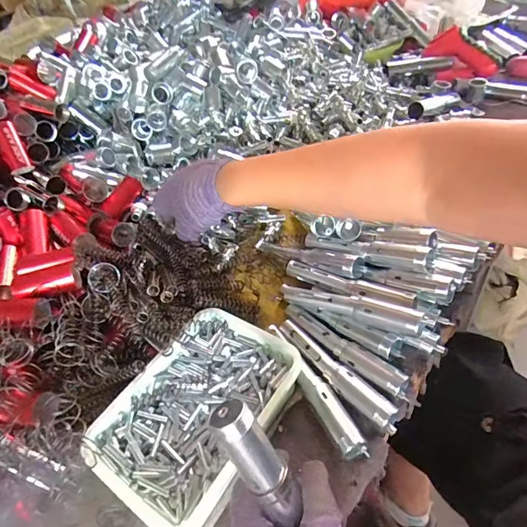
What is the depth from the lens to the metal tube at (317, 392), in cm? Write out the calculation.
Opposite edges: (272, 324), (358, 458)
Real size across the view: about 14.6 cm
Size in the image = sqrt((358 - 272)^2 + (458 - 324)^2) = 159 px
Focal length: about 410 px
Distance = focal length * real size / size in the image = 410 * 14.6 / 159 = 37.6 cm
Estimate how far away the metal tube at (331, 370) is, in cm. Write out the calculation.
Opposite edges: (283, 321), (392, 426)
Real size across the view: about 14.1 cm
Size in the image = sqrt((392 - 283)^2 + (426 - 321)^2) = 151 px
Distance = focal length * real size / size in the image = 410 * 14.1 / 151 = 38.3 cm
